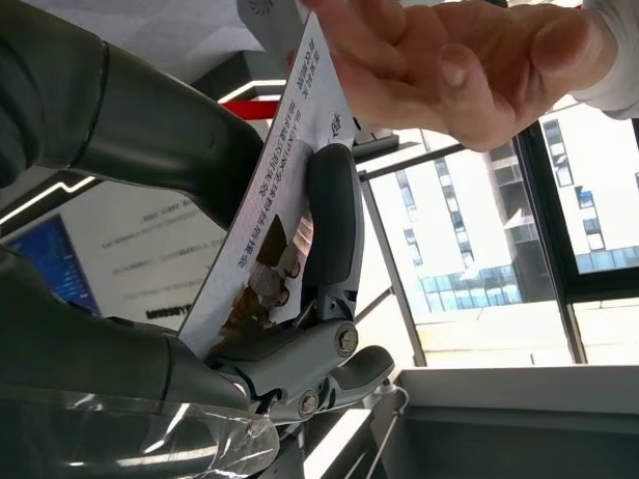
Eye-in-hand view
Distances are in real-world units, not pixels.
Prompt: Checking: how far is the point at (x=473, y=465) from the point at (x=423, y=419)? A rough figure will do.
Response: ~0.5 metres.

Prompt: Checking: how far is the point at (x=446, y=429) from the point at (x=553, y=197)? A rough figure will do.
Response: ~2.2 metres.

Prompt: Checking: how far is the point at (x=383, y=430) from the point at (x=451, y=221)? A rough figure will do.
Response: ~2.0 metres.

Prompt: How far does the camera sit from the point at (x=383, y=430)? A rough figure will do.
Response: ~3.6 metres.

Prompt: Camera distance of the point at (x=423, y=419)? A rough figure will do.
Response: ~4.0 metres.

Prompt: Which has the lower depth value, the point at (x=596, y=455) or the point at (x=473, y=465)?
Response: The point at (x=596, y=455).

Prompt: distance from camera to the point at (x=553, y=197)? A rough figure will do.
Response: ~3.6 metres.

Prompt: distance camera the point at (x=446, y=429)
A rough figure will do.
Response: ~3.9 metres.

